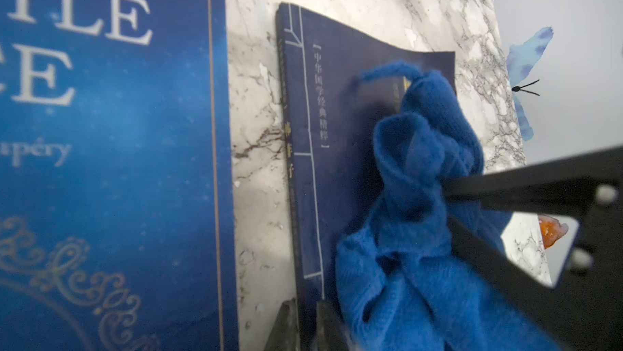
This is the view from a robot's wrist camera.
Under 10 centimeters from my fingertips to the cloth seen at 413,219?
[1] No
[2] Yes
2
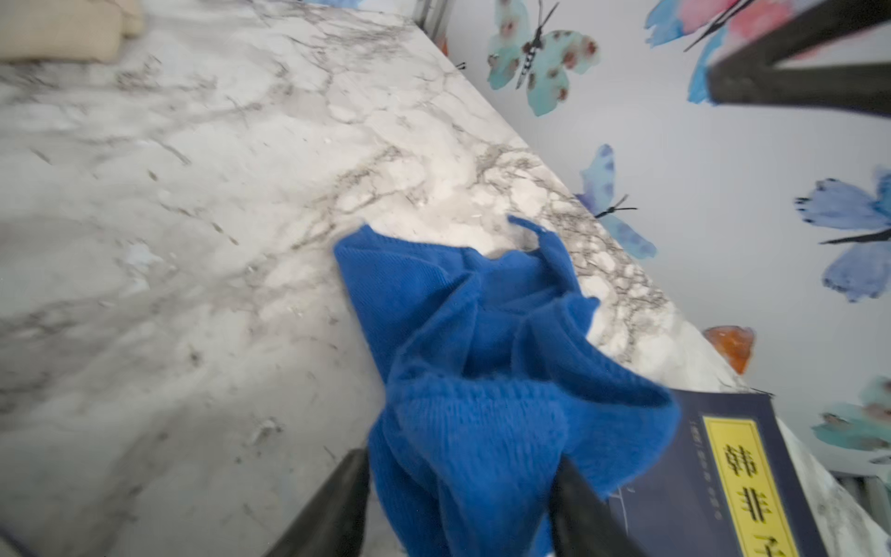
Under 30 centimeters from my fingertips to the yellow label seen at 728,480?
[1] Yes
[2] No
1
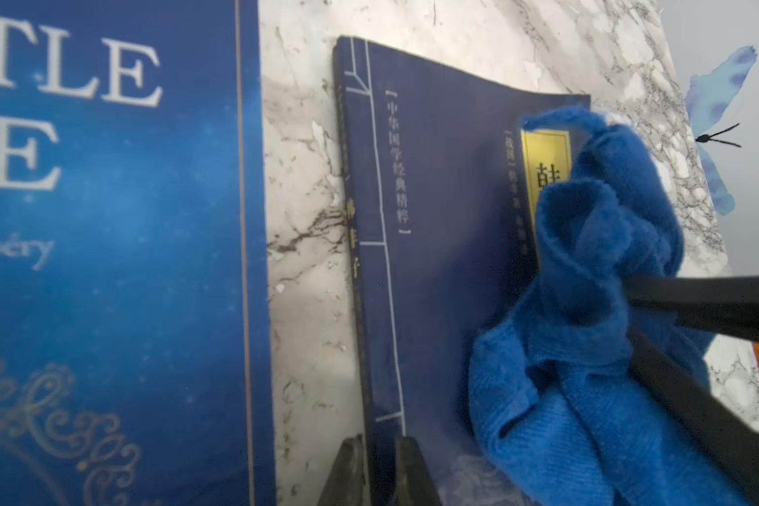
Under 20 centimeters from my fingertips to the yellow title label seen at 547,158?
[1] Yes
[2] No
1
